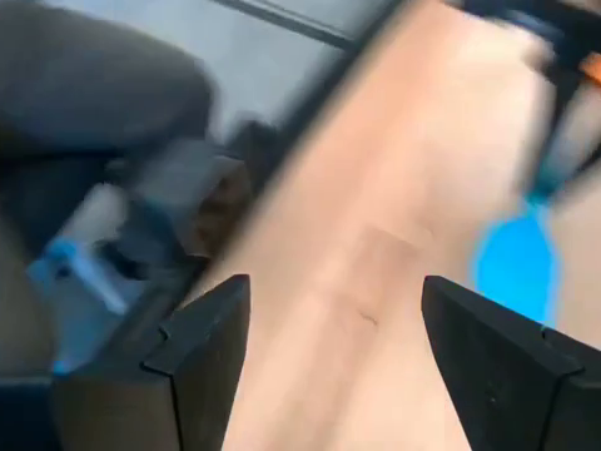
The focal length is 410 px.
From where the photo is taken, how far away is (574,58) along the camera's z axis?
190 mm

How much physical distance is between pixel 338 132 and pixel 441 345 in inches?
8.41

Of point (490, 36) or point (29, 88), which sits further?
point (29, 88)

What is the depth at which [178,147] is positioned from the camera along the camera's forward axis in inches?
7.88

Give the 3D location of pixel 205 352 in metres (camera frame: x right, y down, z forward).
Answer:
(-0.017, 0.022, 0.071)

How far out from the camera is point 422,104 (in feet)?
0.998

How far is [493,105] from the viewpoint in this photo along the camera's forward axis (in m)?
0.307

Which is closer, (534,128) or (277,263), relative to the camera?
(277,263)

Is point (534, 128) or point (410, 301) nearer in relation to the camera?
point (410, 301)

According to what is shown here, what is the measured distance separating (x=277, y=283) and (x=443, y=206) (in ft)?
0.383

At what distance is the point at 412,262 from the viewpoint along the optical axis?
0.235m

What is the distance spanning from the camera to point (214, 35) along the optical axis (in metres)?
1.649

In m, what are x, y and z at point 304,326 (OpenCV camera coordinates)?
(0.002, 0.053, 0.213)

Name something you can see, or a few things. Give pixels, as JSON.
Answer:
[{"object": "blade", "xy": [516, 262]}]

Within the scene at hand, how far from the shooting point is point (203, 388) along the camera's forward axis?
7.1 centimetres

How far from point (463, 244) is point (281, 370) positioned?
0.425 ft

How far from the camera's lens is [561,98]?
0.653 ft

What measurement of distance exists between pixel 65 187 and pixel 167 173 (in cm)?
52.2
